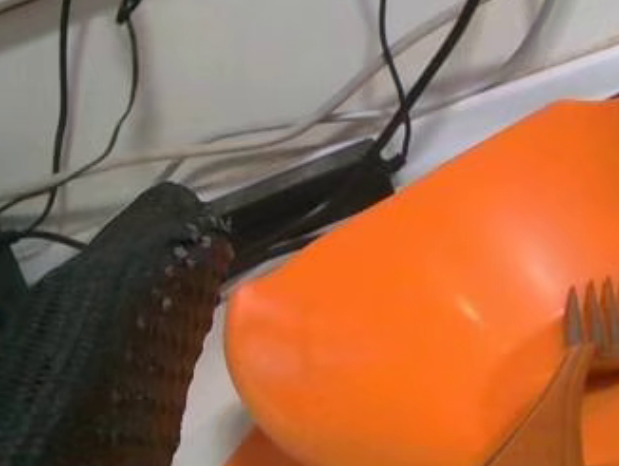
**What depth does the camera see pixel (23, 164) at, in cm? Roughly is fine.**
59 cm

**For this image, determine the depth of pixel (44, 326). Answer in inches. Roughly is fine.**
3 in

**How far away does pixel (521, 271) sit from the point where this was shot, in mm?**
270 mm

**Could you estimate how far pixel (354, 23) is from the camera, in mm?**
513 mm

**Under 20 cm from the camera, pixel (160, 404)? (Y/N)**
Y

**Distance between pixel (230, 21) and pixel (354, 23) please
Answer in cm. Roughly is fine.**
9 cm

